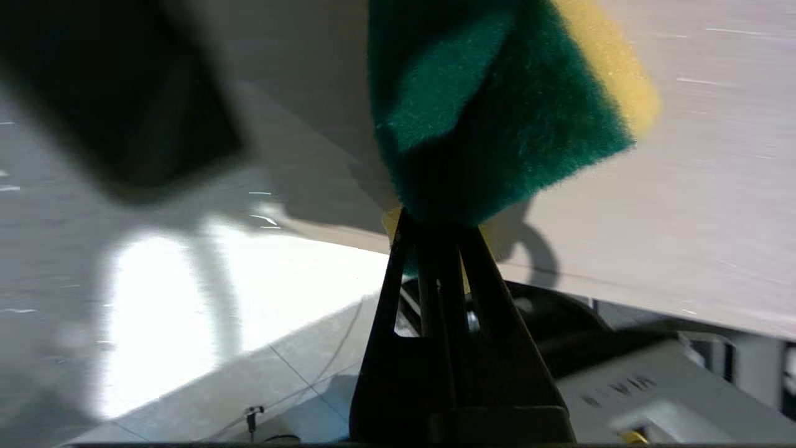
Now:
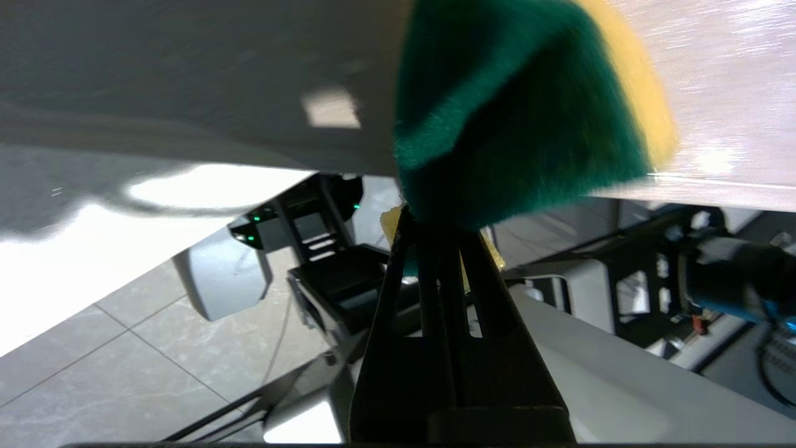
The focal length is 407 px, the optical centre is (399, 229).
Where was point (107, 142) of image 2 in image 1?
[325, 191]
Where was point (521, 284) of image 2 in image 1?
[673, 339]
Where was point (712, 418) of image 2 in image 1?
out of view
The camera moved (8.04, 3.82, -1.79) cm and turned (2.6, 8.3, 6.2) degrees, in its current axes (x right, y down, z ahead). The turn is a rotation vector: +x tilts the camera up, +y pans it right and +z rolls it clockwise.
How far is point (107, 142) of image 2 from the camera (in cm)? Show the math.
Same point in image 1: (325, 191)
Lens distortion: small
Corrected for the turn = (325, 191) rotated by (-2.6, -8.3, -6.2) degrees = (260, 220)
Disparity in x = 260 - 107 = 153 px
Pixels from centre = 260 - 399 = -139 px
Depth = (focal length * move right - pixels from centre * move ahead) / disparity = (407 * 8.04 - (-139) * (-1.79)) / 153 = (3272.28 - 248.81) / 153 = 3023.47 / 153 = 19.8 cm
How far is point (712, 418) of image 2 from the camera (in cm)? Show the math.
Same point in image 1: out of view, so can't triangulate
Estimated depth: about 22.4 cm
